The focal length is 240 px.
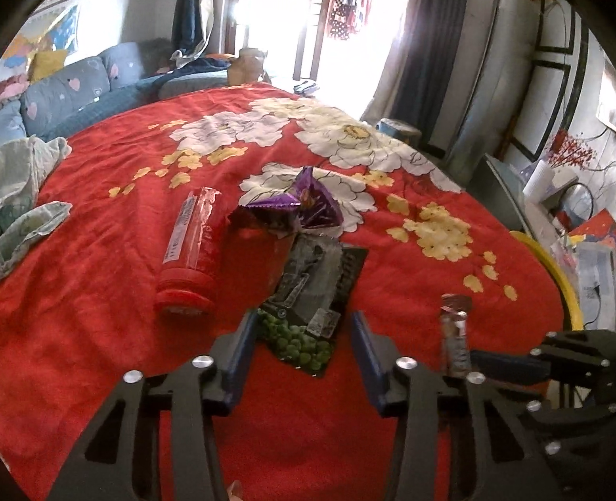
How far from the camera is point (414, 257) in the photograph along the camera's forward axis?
168 mm

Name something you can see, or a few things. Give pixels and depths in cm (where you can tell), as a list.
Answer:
- crumpled pale cloth [18,197]
- red tube [190,253]: 11.9 cm
- purple wrapper [299,205]
- brown bar wrapper [456,336]: 10.9 cm
- green-pea snack bag [311,309]: 11.6 cm

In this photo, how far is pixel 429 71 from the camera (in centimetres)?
130.4

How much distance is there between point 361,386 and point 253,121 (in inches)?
13.27

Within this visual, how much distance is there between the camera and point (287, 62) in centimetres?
191.3

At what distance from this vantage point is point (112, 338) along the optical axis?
0.307ft

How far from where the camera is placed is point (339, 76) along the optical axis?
210.5 centimetres

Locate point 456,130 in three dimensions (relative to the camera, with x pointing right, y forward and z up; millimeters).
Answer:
(1177, 1495, 954)

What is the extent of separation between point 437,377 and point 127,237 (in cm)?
19.6

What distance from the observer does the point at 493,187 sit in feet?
2.875

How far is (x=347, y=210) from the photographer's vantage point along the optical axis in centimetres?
19.2

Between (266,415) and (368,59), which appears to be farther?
(368,59)

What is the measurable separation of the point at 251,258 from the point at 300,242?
34mm

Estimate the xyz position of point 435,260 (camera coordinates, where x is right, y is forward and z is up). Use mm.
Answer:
(98, 169, -7)

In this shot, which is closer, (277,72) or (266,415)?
(266,415)

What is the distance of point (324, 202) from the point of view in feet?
0.547

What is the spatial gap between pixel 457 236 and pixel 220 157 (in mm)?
242

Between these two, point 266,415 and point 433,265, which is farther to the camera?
point 433,265
